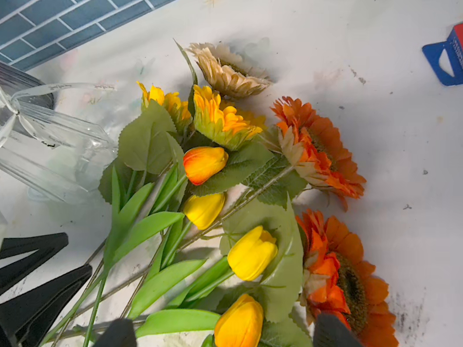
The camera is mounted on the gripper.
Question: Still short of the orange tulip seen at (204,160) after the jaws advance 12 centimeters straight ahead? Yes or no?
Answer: yes

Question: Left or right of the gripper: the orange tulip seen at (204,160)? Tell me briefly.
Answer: From what I can see, left.

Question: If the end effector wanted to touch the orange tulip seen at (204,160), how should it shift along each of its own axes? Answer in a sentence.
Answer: Move 1.3 centimeters to the left, 3.9 centimeters down and 19.3 centimeters forward.

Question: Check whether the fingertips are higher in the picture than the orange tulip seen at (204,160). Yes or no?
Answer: No.

